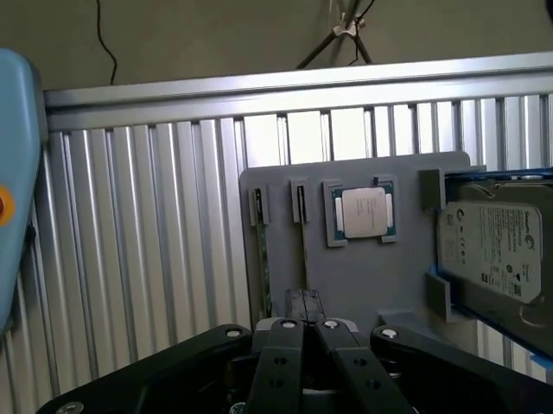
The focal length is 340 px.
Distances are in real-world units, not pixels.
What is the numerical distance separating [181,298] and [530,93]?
14.94 inches

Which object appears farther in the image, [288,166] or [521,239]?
[288,166]

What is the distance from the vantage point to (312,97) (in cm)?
31.1

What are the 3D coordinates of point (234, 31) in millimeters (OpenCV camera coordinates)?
(-137, -595, 1117)

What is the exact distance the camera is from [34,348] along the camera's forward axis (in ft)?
1.089

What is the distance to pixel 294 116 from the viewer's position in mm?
312

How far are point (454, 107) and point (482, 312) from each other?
18.5cm

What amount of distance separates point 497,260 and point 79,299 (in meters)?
0.358

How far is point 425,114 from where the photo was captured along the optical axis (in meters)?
0.311

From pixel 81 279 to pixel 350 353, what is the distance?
1.041ft

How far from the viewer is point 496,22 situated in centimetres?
110.9

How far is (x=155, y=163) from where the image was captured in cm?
32.0

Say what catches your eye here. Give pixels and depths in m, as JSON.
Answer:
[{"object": "grey holder", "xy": [363, 277], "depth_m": 0.310}, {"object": "ram", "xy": [303, 250], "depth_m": 0.309}, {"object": "CPU", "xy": [363, 212], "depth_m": 0.293}]

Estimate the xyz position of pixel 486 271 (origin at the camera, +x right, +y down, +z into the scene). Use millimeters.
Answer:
(146, 42, 233)

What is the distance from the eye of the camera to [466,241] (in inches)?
10.07

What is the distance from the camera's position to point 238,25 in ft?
3.665

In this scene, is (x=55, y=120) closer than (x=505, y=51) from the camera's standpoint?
Yes

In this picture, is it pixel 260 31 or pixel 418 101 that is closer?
pixel 418 101
